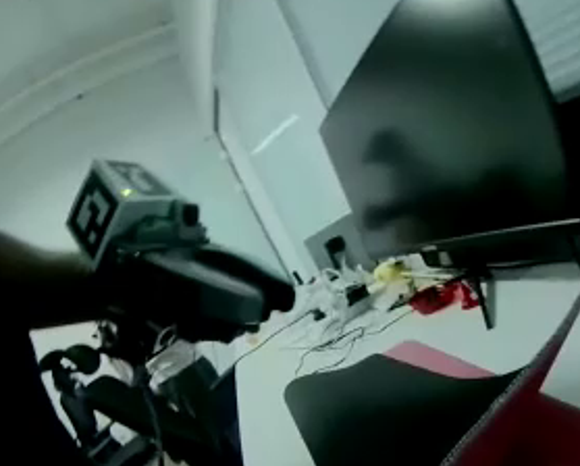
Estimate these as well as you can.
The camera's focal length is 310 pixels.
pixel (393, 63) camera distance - 18 inches
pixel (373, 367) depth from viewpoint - 16 inches
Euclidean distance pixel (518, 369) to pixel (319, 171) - 45 inches
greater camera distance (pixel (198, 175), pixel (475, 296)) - pixel (198, 175)
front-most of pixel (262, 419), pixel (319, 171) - pixel (262, 419)
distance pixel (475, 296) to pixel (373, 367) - 9 inches
